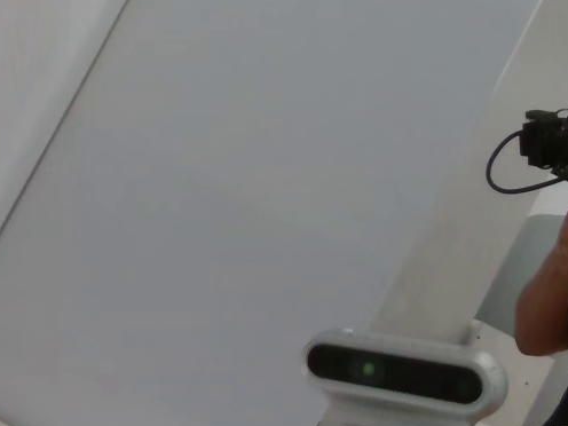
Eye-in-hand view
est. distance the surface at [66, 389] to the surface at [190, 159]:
10.0 inches
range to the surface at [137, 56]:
27.4 inches
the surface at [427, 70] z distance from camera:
27.2 inches
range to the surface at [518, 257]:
64.5 inches
